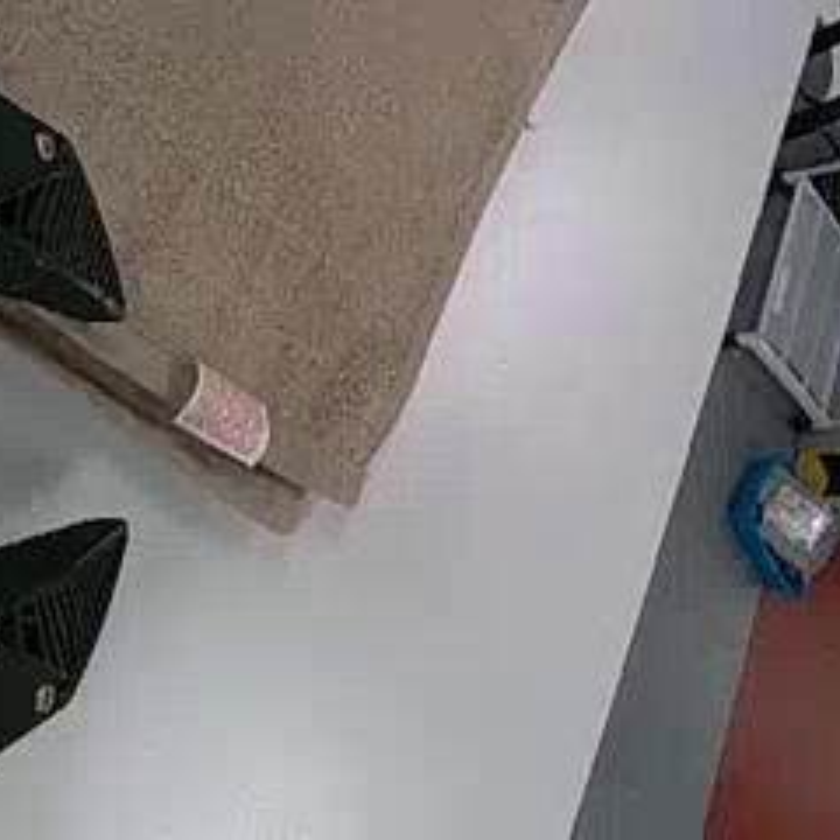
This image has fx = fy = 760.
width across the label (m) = 0.019
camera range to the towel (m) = 0.246
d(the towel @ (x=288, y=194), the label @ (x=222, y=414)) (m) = 0.082
